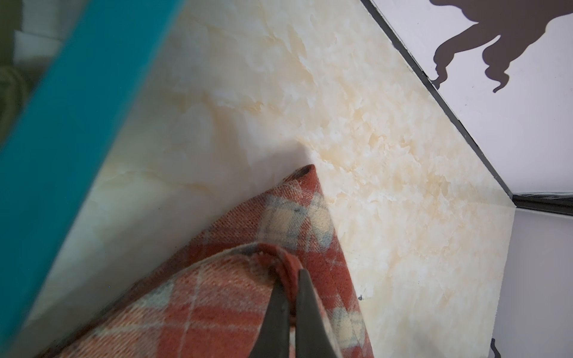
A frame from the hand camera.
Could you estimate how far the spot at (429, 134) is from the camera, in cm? About 30.5 cm.
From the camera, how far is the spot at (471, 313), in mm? About 426 mm.
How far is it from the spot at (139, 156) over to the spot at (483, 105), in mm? Looks like 503 mm.
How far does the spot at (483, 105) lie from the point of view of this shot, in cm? It's 35.2 cm away.
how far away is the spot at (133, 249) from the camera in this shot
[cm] About 12.8 cm.
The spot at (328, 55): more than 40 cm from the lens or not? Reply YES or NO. NO
